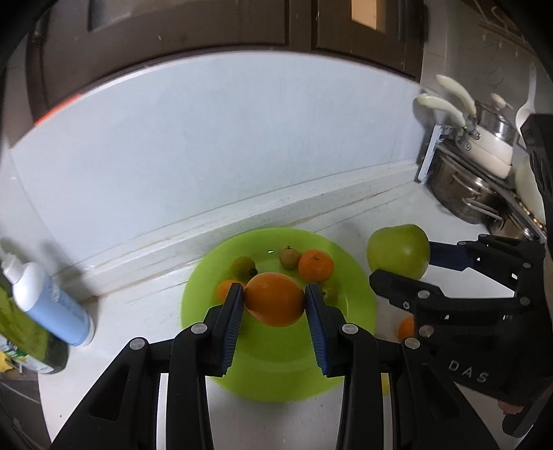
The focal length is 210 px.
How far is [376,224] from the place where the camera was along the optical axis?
33.6 centimetres

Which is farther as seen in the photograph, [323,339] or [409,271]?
[409,271]

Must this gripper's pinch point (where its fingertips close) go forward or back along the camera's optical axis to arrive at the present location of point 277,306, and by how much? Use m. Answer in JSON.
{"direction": "back", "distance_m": 0.030}

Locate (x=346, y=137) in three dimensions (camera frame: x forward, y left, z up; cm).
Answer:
(28.7, -11.1, 14.9)

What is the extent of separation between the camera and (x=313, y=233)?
29.2 cm

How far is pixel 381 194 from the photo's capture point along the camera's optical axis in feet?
1.318

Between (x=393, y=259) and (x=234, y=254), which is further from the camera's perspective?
(x=234, y=254)

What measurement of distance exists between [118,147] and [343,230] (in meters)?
0.324

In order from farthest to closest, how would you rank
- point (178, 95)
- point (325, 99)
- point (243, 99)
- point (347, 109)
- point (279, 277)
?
point (347, 109)
point (325, 99)
point (243, 99)
point (178, 95)
point (279, 277)

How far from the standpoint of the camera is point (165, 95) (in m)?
0.149

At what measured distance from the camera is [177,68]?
5.33 inches

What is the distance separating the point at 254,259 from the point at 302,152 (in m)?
0.157

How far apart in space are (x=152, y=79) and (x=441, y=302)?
265 mm

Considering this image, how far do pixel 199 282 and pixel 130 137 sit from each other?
17.9cm

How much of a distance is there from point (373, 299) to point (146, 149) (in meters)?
0.294

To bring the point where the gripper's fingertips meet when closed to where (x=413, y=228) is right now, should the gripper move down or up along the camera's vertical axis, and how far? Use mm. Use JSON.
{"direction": "up", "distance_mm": 39}

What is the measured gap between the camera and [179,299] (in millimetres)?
242

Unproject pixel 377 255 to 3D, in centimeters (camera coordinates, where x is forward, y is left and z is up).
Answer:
(12.9, -6.9, -1.4)

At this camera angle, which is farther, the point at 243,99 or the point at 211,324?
the point at 243,99

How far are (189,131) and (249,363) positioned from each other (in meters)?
0.240

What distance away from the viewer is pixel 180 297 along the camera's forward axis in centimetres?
24.4

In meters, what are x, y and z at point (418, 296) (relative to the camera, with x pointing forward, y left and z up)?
(0.088, -0.075, -0.032)

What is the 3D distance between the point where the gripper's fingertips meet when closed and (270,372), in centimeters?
10.7

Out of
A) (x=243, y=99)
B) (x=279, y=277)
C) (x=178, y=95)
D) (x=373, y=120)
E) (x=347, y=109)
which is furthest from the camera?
(x=373, y=120)

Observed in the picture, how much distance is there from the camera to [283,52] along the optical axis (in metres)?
0.170

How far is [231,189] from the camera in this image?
0.852ft

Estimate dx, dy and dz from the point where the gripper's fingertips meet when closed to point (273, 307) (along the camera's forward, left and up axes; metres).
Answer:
(-0.030, 0.000, -0.001)
